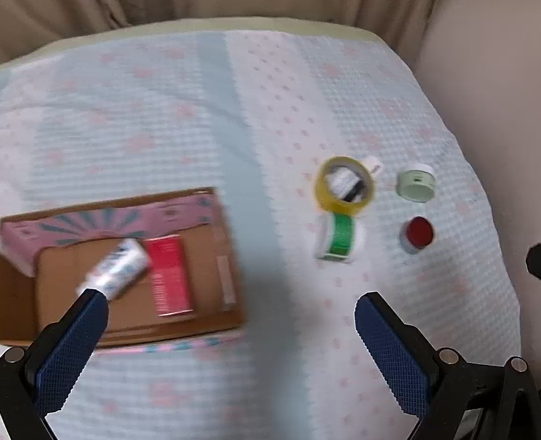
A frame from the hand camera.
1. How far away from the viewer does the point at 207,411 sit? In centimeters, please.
29.9 cm
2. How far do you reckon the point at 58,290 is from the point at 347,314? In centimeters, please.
40.5 cm
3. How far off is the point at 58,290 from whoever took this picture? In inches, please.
12.7 in
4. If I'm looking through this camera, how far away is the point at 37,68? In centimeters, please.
49.4 cm
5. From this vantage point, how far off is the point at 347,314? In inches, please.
15.1 in
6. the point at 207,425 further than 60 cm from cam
nope
